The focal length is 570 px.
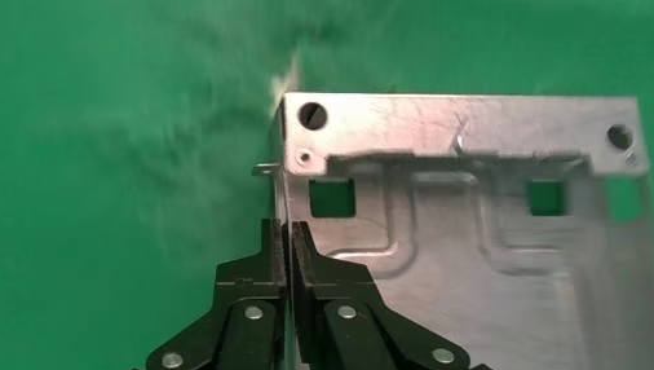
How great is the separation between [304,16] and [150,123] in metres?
0.063

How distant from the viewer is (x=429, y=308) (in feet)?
0.560

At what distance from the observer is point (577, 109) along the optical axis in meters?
0.176

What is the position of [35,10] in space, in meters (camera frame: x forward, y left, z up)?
(0.168, 0.089, 0.054)

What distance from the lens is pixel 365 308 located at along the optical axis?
0.375 ft

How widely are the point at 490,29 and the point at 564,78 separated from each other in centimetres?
3.3

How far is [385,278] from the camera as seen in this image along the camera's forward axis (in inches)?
6.75

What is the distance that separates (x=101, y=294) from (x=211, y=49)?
0.277 feet

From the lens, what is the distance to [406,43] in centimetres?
20.2

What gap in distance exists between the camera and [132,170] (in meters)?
0.169

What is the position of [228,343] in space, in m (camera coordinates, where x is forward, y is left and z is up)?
(0.100, 0.018, -0.029)

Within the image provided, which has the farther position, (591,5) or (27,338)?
(591,5)

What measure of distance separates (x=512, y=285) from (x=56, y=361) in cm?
13.9

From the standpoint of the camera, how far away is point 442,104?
0.167 meters

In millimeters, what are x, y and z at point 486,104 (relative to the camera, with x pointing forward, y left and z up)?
(171, -45, 23)

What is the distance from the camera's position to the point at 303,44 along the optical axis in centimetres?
19.1

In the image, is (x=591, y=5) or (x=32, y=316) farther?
(x=591, y=5)

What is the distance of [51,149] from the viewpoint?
16.3 centimetres

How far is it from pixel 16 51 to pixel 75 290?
0.246 ft

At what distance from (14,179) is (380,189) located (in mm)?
110
